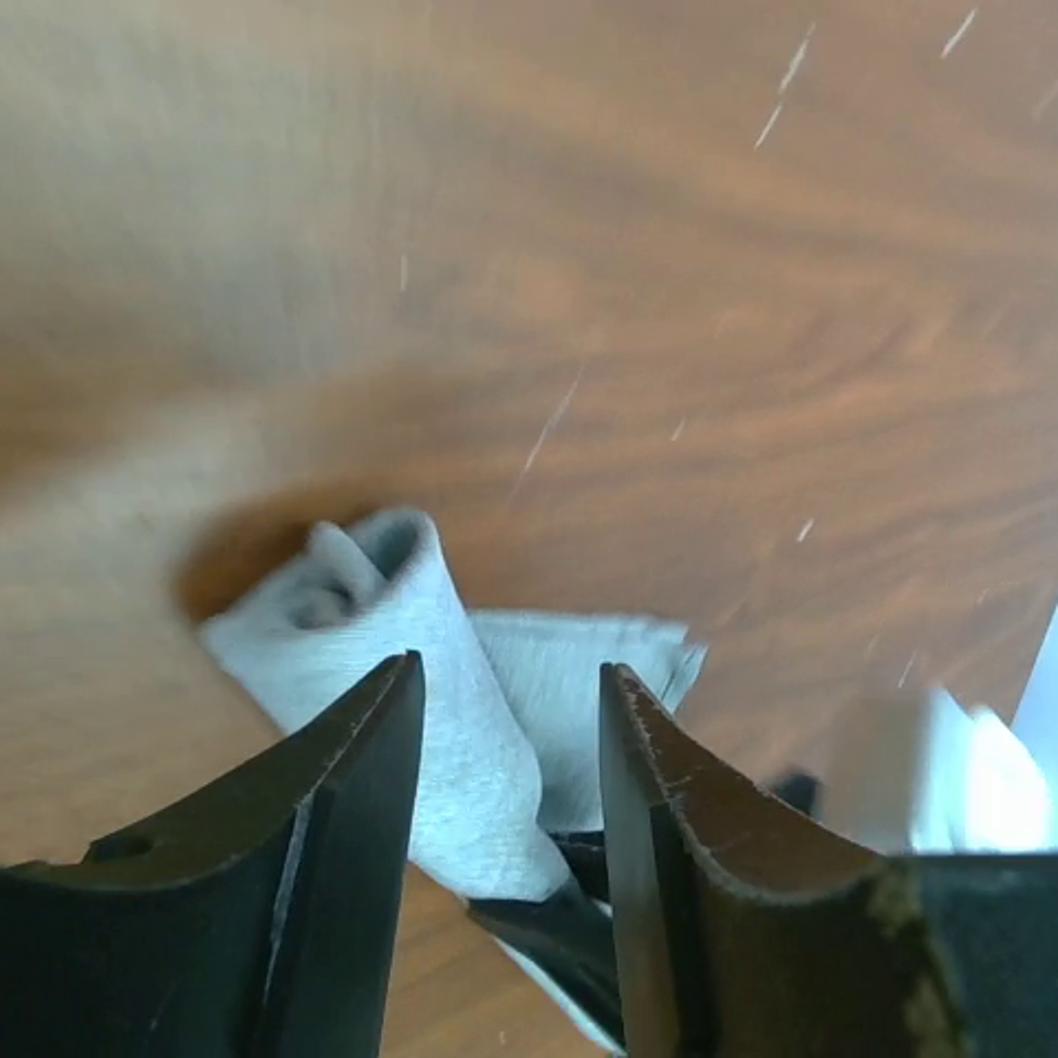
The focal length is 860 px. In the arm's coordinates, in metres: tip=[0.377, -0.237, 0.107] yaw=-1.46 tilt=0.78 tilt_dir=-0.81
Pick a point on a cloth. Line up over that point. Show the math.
Cloth: at (510, 772)
Going straight down, the gripper lands at: (296, 521)
Error right in the image ≈ 0.043 m
Error up in the image ≈ -0.080 m
Image right, in the arm's axes = (cos(yaw), sin(yaw)) = (cos(-1.46), sin(-1.46)) = (0.111, -0.994)
Image up, in the arm's axes = (-sin(yaw), cos(yaw)) = (0.994, 0.111)
Move = error right × image right + error up × image up = 0.043 × (0.111, -0.994) + (-0.080) × (0.994, 0.111) = (-0.075, -0.052) m
New position = tip + move = (0.377, -0.237) + (-0.075, -0.052) = (0.302, -0.289) m
Length of the move = √((-0.075)² + (-0.052)²) = 0.091 m
Lined up before moving (within 0.02 m)? 0.091 ≥ 0.02, so no
